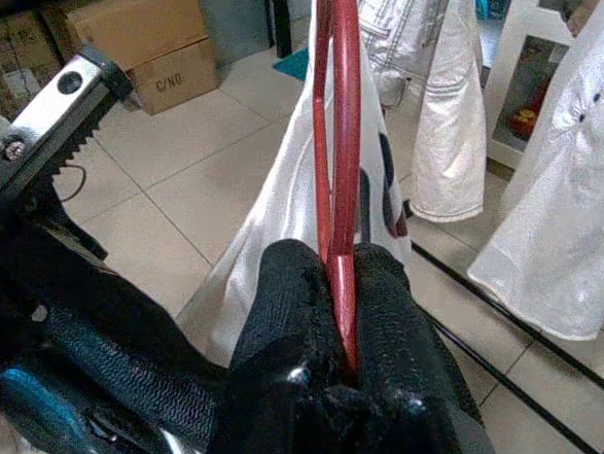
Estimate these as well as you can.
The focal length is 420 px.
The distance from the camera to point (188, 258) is 106.1 cm.
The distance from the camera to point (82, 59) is 10.2 cm.
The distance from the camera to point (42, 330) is 10.3 cm.
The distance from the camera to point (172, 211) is 119.3 cm.
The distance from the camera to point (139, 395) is 9.1 cm.
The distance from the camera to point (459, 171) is 56.2 cm.
